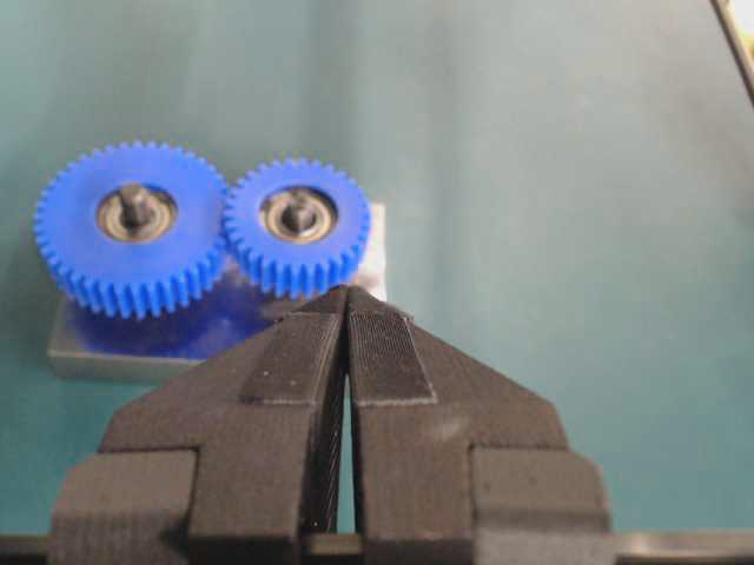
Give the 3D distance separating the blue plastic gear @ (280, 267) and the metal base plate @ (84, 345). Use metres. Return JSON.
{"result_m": 0.099}
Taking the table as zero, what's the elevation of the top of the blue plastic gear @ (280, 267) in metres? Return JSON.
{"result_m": 0.070}
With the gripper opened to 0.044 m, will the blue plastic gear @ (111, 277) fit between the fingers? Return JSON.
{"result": false}
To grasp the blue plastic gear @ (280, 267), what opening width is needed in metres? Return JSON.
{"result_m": 0.060}
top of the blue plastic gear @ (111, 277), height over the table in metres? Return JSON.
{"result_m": 0.063}
